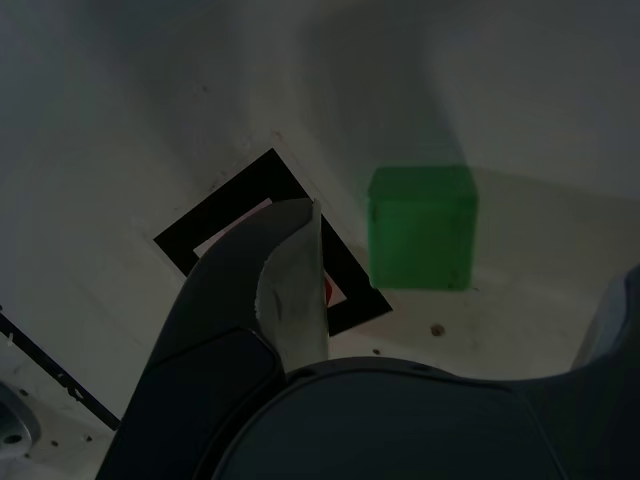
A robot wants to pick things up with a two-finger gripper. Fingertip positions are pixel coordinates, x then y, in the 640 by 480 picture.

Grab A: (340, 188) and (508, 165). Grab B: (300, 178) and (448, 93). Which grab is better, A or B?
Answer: A

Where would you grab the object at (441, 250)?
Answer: [[350, 215], [495, 215]]

